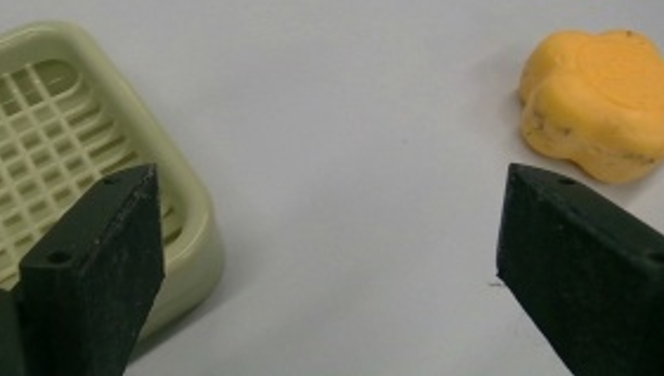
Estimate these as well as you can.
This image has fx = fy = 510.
How far does the spot at pixel (x=83, y=13) lie from the point of view of this shot in cm? No need to be exact.

23

How far does the spot at pixel (x=197, y=109) lie from the point of view of this shot in cm? No need to be exact.

21

How far does the spot at pixel (x=50, y=171) lie from the point of view of this shot in cm? No need to be exact.

17

How far does the spot at pixel (x=495, y=81) lie from the point of view of this shot in cm? No need to be exact.

24

How far does the spot at pixel (x=528, y=13) lie from the point of view of this shot in cm? No need to be exact.

27

How far does the spot at pixel (x=431, y=270) lie from the point of view of this shot in cm? No need to be exact.

19

